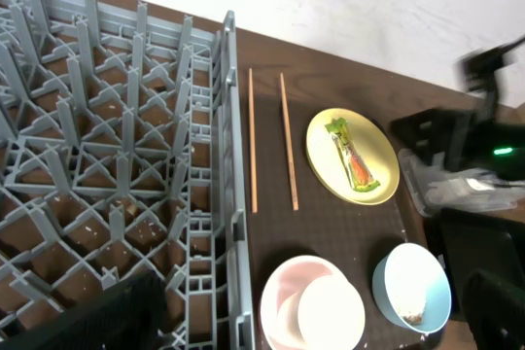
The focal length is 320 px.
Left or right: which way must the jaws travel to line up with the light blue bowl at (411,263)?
right

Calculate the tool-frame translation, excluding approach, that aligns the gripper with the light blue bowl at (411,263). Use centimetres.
15.5 centimetres to the right / 25.9 centimetres down

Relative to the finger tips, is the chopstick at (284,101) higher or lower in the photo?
higher

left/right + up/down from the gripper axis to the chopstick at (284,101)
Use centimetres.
4.2 centimetres to the left / 4.6 centimetres down

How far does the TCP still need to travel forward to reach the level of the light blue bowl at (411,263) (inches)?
11.8 inches

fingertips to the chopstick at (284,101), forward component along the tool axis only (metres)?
0.445 metres

